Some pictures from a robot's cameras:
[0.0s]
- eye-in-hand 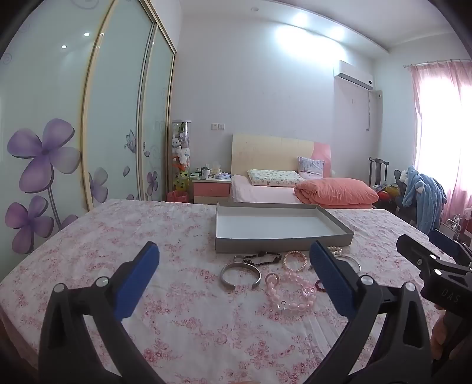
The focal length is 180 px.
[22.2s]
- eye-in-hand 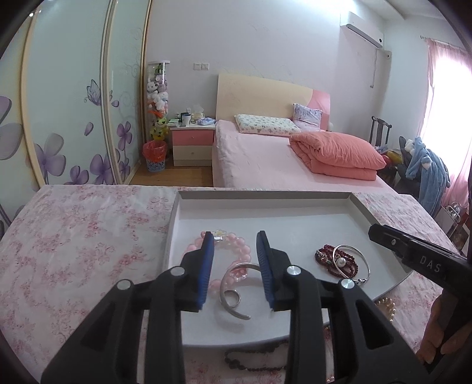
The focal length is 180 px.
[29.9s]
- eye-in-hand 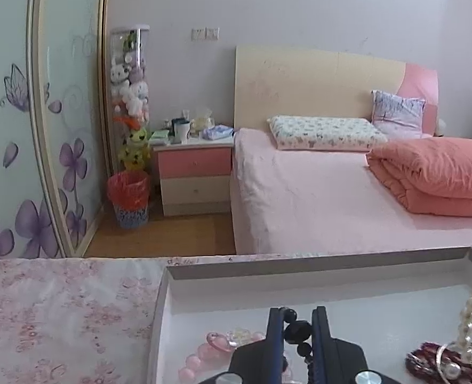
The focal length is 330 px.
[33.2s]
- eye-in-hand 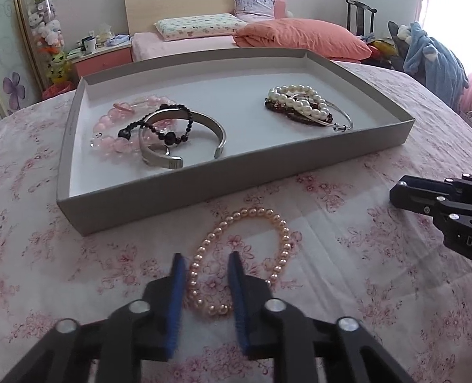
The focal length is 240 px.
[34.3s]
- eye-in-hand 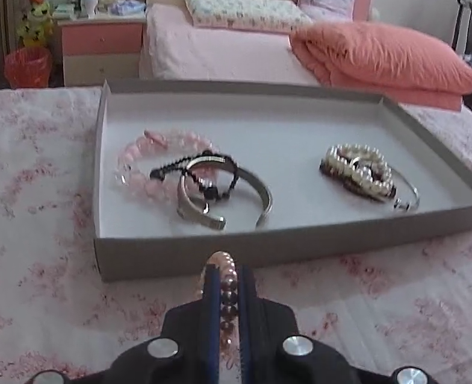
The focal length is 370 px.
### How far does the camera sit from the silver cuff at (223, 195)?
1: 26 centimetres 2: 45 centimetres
1

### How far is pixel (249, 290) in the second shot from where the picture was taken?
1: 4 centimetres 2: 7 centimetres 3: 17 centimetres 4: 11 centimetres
3

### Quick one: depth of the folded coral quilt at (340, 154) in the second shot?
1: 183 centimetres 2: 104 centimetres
2

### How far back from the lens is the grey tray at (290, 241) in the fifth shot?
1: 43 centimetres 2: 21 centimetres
2

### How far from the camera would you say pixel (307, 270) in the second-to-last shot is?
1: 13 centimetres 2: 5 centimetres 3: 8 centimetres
1

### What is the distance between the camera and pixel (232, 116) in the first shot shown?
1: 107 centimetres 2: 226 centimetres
2

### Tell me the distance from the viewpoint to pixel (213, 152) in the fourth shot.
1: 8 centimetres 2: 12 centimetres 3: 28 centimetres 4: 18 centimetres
4

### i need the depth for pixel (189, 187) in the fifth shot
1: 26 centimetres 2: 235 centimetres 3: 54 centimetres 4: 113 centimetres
1

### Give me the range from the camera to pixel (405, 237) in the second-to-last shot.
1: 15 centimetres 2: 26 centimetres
1

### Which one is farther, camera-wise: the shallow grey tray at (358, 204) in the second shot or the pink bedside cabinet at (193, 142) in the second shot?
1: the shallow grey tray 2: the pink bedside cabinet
2

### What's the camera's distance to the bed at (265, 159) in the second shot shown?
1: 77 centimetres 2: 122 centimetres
2

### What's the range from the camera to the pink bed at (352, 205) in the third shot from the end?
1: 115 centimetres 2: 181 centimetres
1

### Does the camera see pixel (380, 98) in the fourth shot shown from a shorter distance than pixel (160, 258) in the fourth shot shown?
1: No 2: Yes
1

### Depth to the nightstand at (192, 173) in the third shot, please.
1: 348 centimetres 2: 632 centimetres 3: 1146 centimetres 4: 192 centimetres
4

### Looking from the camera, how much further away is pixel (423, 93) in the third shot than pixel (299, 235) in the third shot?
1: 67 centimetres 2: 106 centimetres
2

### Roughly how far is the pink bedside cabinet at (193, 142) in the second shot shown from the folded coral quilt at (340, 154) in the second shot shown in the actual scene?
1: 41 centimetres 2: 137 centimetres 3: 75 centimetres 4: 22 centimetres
2

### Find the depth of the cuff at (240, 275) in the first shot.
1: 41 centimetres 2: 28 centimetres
2

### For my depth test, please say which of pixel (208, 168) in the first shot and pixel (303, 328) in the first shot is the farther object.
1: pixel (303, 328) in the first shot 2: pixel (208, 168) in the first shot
2

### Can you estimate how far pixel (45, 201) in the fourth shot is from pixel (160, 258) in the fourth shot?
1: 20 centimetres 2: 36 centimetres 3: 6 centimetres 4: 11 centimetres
4

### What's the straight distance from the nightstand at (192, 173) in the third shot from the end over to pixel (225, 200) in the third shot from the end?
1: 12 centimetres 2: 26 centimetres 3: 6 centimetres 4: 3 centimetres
2

